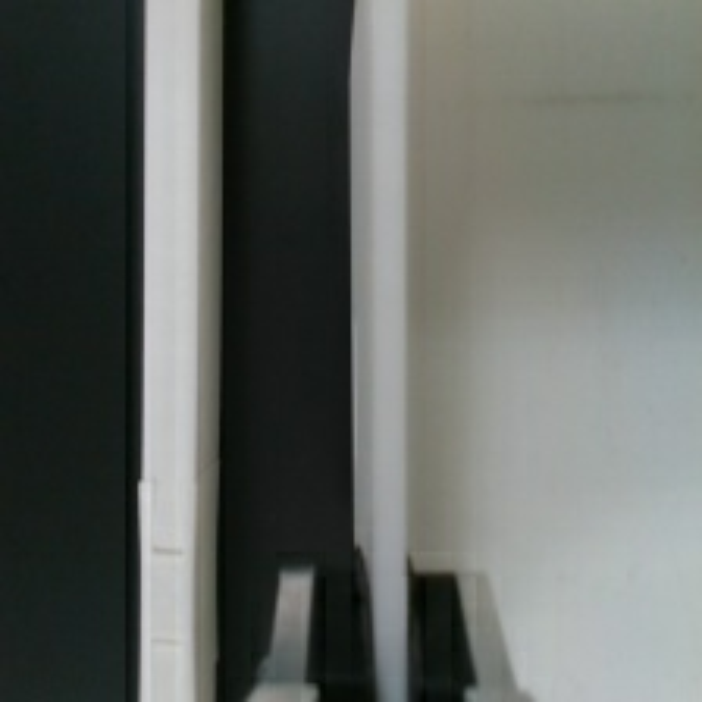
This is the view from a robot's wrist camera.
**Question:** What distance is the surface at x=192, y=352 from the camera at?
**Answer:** 7.5 in, roughly.

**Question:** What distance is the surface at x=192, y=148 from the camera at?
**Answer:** 7.4 in, roughly.

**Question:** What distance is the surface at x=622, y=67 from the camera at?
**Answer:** 6.1 in, roughly.

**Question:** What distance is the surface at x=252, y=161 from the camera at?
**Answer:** 8.6 in, roughly.

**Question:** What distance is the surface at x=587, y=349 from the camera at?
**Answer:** 6.2 in, roughly.

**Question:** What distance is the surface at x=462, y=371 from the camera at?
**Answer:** 6.1 in, roughly.

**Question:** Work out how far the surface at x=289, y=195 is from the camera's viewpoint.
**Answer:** Close to 8.6 in.

